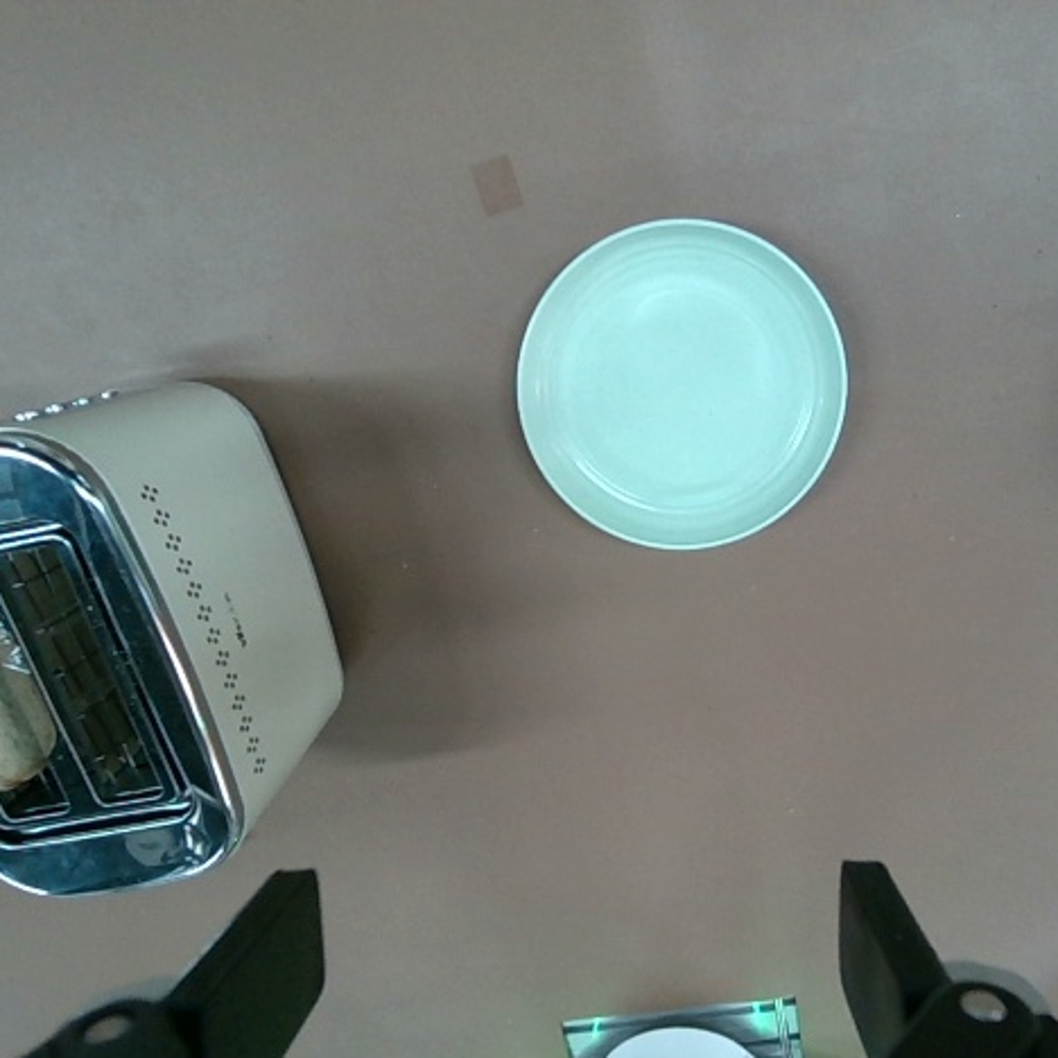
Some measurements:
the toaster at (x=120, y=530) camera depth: 16 in.
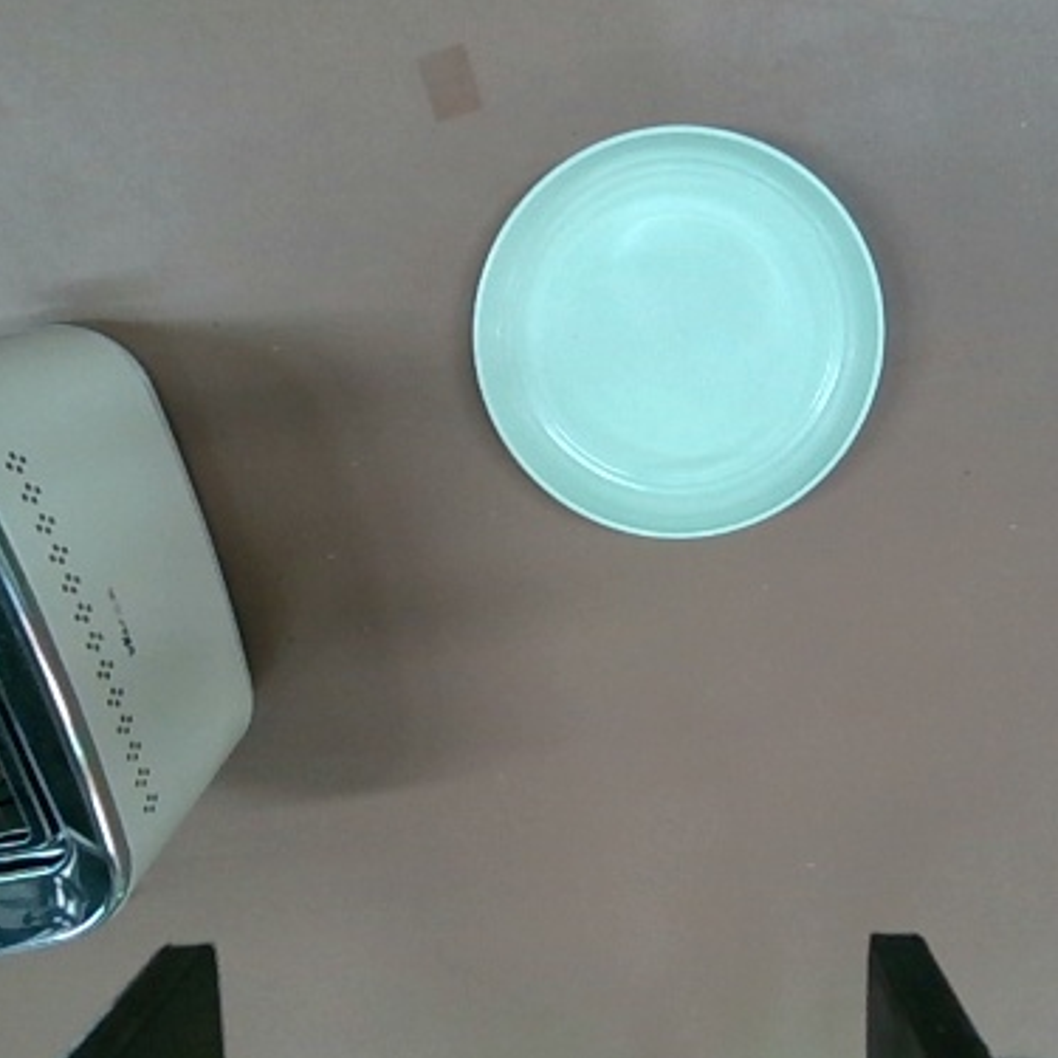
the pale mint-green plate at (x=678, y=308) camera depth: 21 in.
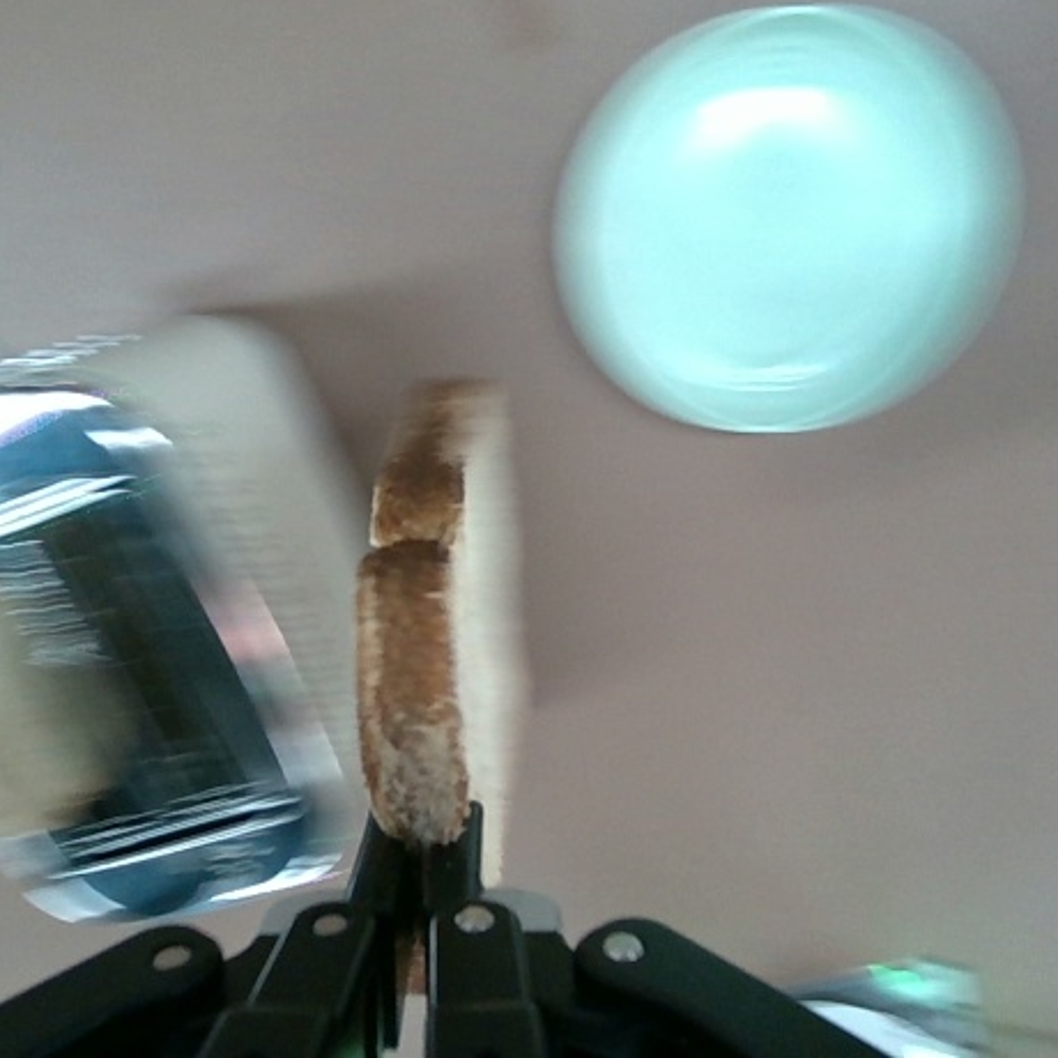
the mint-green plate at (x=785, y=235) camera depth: 18 in.
